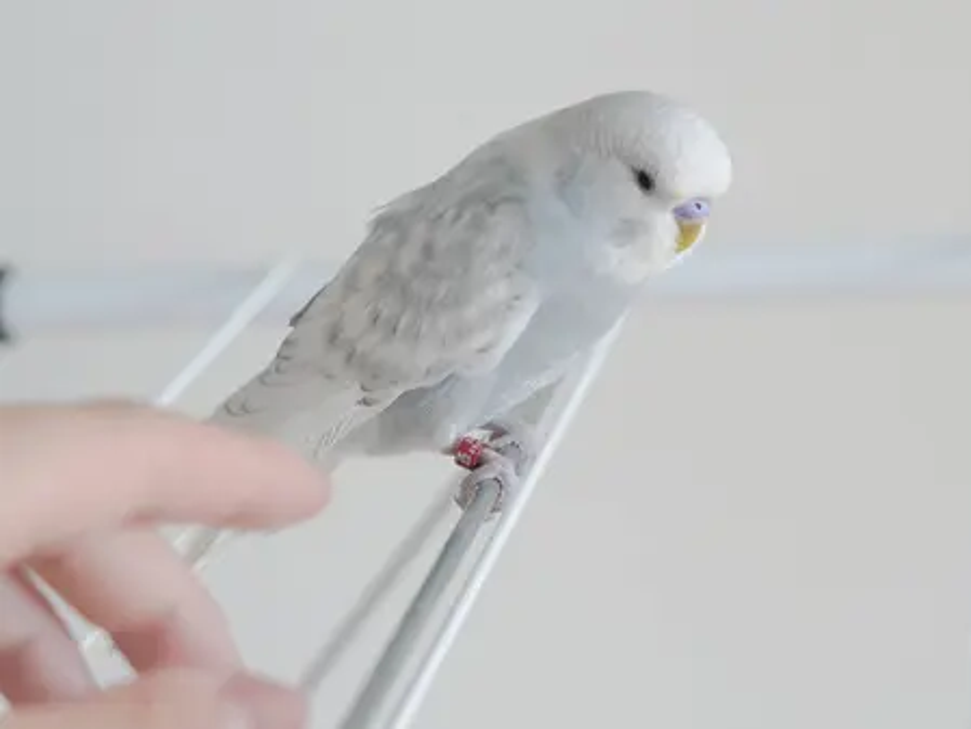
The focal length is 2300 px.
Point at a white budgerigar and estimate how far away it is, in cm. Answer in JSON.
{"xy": [487, 286], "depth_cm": 55.9}
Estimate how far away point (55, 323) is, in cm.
67.2
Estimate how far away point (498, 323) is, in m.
0.56
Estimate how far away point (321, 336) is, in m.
0.57
